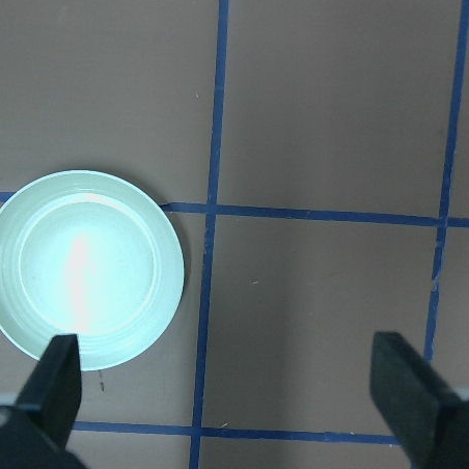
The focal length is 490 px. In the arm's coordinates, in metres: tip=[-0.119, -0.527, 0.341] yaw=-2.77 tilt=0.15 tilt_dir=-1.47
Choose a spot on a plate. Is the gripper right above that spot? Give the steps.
Plate: pixel (81, 251)
Where the gripper would land: (196, 243)
Offset right in the image ≈ -0.117 m
Offset up in the image ≈ -0.005 m
Image right, in the arm's axes = (cos(yaw), sin(yaw)) = (cos(-2.77), sin(-2.77)) = (-0.932, -0.363)
Image up, in the arm's axes = (-sin(yaw), cos(yaw)) = (0.363, -0.932)
Move = offset right × image right + offset up × image up = -0.117 × (-0.932, -0.363) + (-0.005) × (0.363, -0.932) = (0.107, 0.047) m
Target = tip + move = (-0.119, -0.527) + (0.107, 0.047) = (-0.012, -0.480) m
Length of the move = √(0.107² + 0.047²) = 0.117 m
Lined up (within 0.02 m)? 0.117 ≥ 0.02, so no
